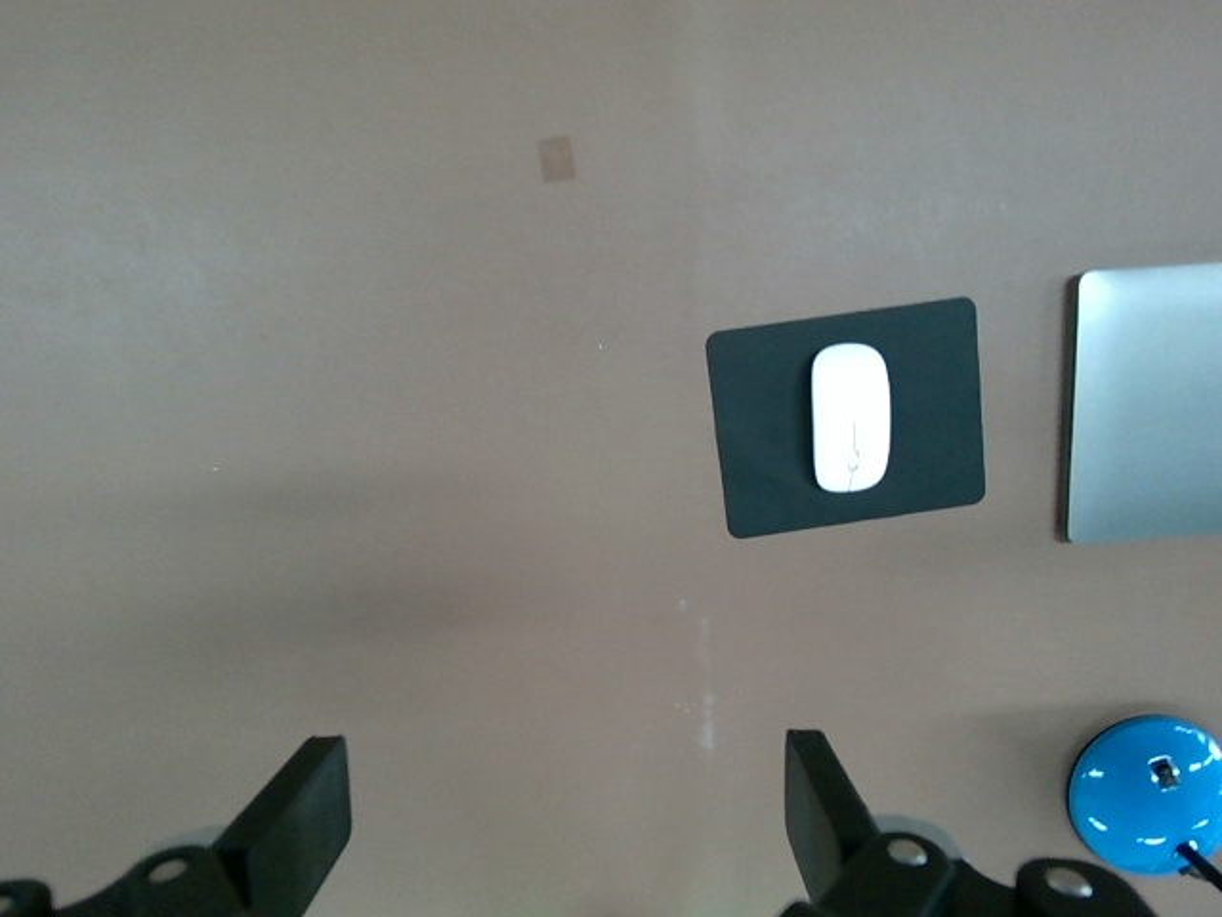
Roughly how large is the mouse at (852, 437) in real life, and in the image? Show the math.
Actual size: about 11.5 cm
Opposite edges: (848, 342), (855, 491)
Size in the image = sqrt((855 - 848)^2 + (491 - 342)^2) = 149 px
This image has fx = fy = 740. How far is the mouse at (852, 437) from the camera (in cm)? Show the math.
Depth = focal length * actual size / size in the image = 740 * 11.5 / 149 = 57.1 cm
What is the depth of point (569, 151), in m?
0.523
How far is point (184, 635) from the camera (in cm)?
59.2
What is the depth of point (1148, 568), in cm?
60.3
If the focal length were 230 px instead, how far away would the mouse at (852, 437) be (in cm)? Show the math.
Depth = focal length * actual size / size in the image = 230 * 11.5 / 149 = 17.8 cm
